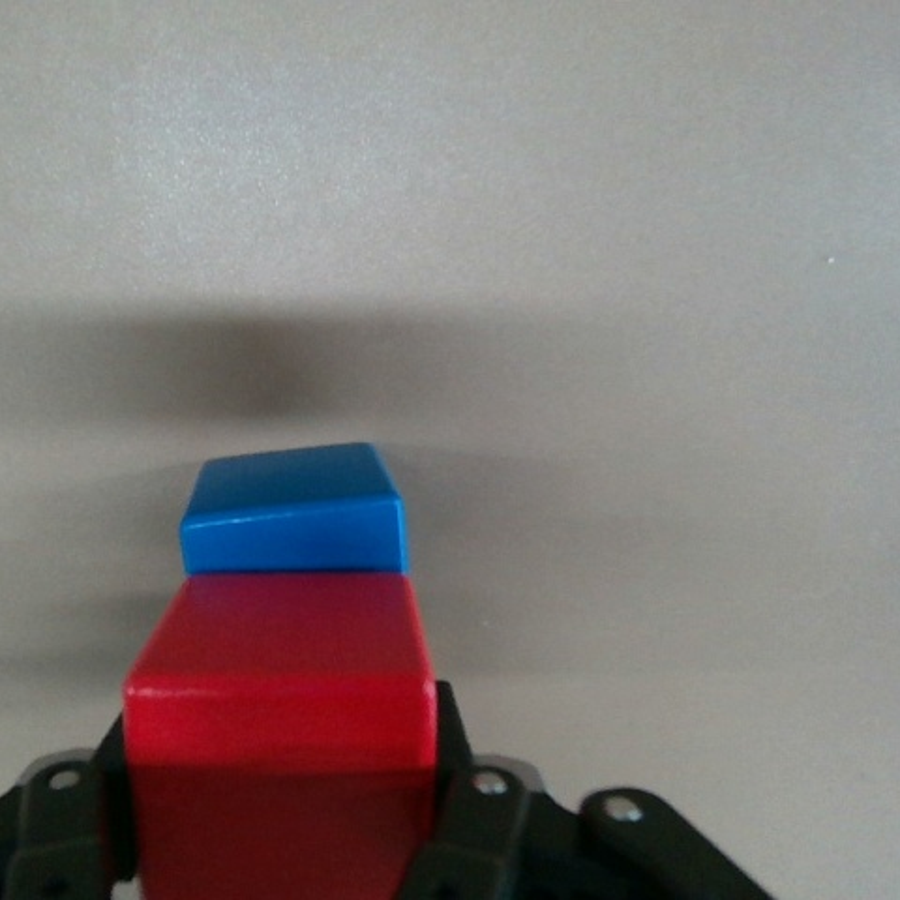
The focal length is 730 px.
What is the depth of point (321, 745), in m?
0.118
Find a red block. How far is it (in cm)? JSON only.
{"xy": [280, 692], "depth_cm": 11.7}
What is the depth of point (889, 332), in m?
0.210
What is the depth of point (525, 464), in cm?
21.0
